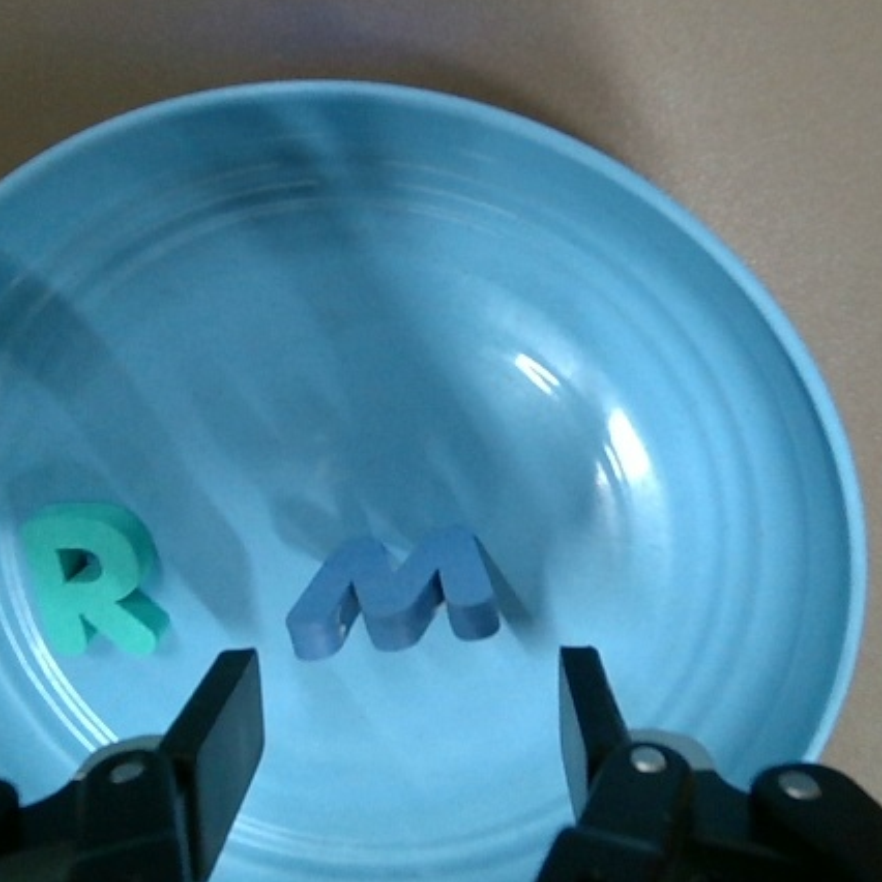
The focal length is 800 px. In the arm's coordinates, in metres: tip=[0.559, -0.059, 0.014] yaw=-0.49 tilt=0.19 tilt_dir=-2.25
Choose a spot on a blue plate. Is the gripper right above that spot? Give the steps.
Blue plate: at (771, 365)
Spot straight below the gripper: (412, 658)
Error right in the image ~ 0.067 m
Error up in the image ~ 0.068 m
Image right, in the arm's axes = (cos(yaw), sin(yaw)) = (cos(-0.49), sin(-0.49)) = (0.882, -0.471)
Image up, in the arm's axes = (-sin(yaw), cos(yaw)) = (0.471, 0.882)
Move = error right * image right + error up * image up = 0.067 * (0.882, -0.471) + 0.068 * (0.471, 0.882) = (0.091, 0.028) m
Goal = tip + move = (0.559, -0.059) + (0.091, 0.028) = (0.650, -0.031) m
Length of the move = sqrt(0.091**2 + 0.028**2) = 0.095 m
Lined up (within 0.02 m)? 0.095 >= 0.02, so no
